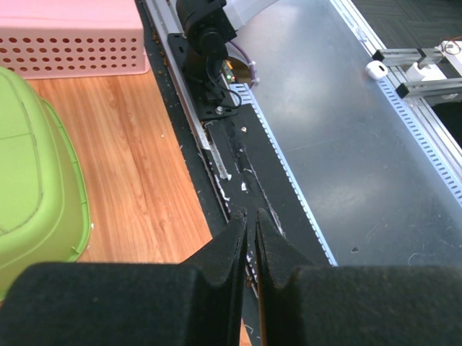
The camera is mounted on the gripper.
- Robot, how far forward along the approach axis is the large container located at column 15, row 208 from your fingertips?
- Roughly 5.0 cm.
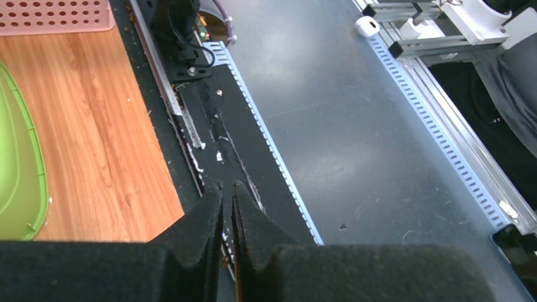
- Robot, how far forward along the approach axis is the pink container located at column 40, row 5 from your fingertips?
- Roughly 29.8 cm.
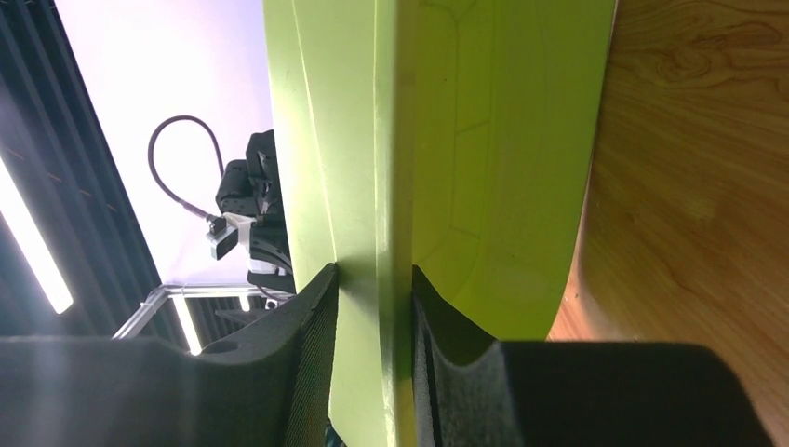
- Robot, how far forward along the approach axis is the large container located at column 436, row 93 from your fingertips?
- Roughly 14.8 cm.
